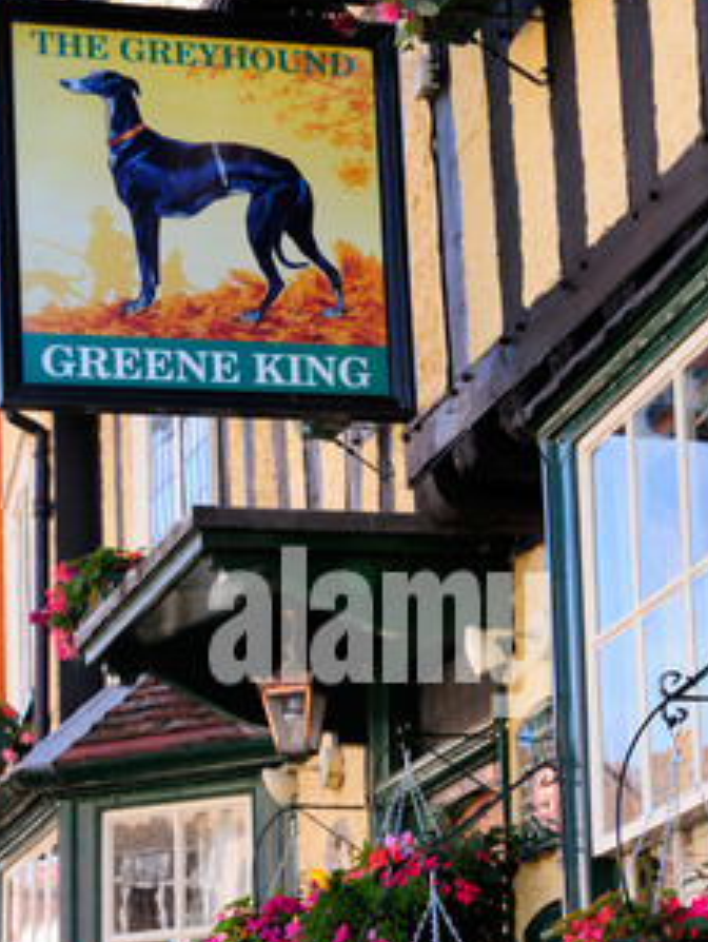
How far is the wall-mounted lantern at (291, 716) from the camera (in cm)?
1444.5
